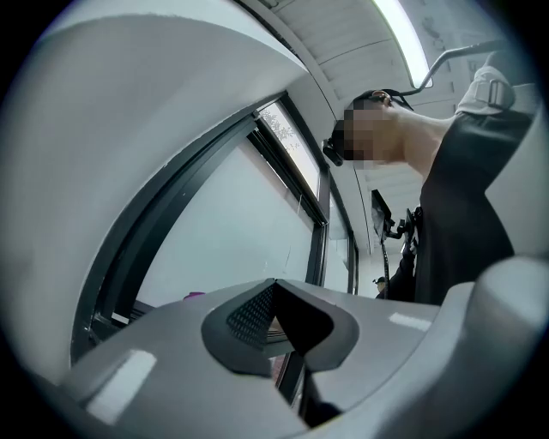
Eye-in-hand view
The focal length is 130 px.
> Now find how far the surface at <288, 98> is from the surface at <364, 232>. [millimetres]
2917 millimetres
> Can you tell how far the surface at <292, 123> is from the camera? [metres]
1.193 metres
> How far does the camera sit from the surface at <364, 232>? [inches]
102.9 inches
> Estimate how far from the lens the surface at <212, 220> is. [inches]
15.5 inches
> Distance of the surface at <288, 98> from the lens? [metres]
1.017 metres
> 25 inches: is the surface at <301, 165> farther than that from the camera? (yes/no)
Yes
